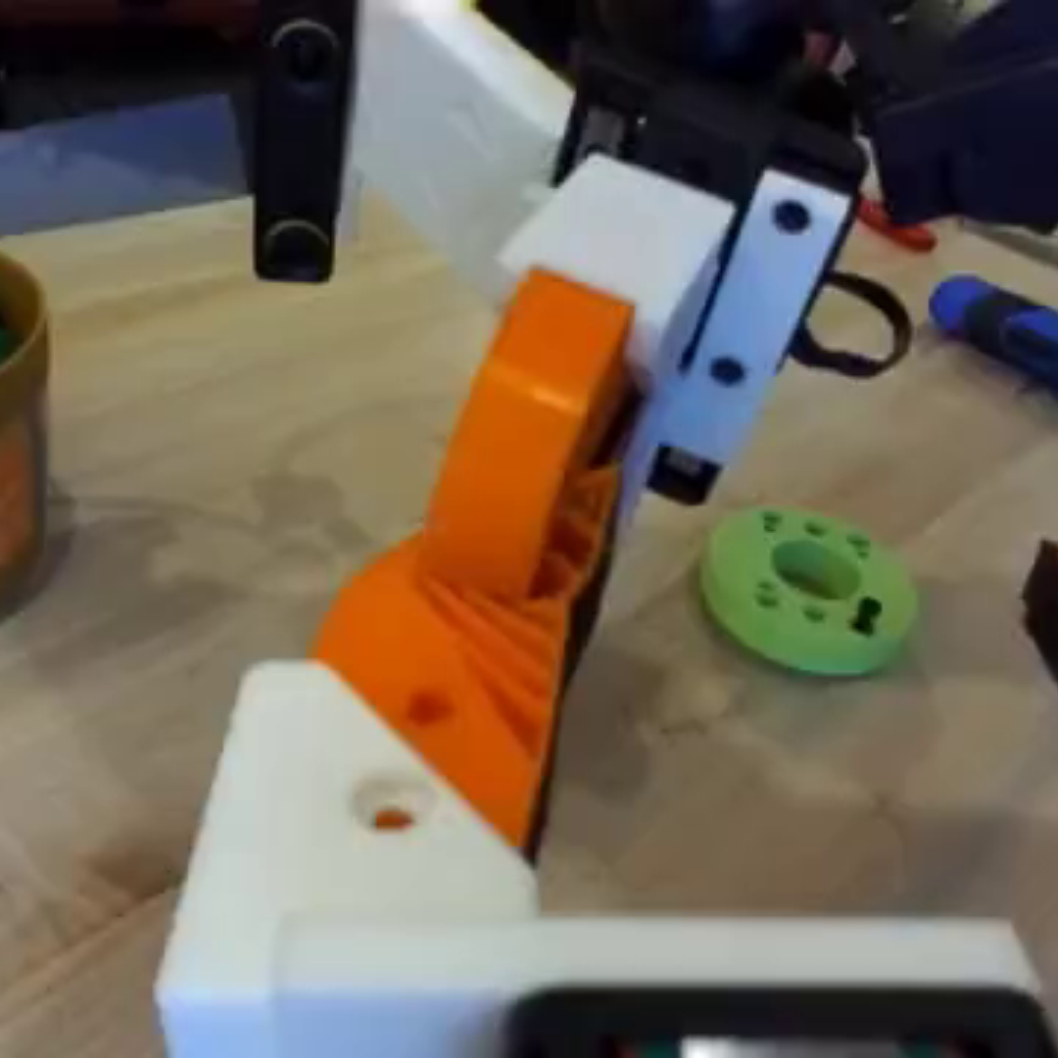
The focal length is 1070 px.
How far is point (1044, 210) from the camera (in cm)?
30.5
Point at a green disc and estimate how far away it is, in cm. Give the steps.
Location: (812, 598)
Edge pixels: (706, 558), (909, 626)
Size in the image = √((909 − 706)² + (626 − 558)²) = 214 px
True size ≈ 8.4 cm
Distance from the camera = focal length × true size ÷ size in the image = 1070 × 8.4 ÷ 214 = 42.0 cm
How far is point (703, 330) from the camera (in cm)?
23.8
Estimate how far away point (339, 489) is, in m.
0.461
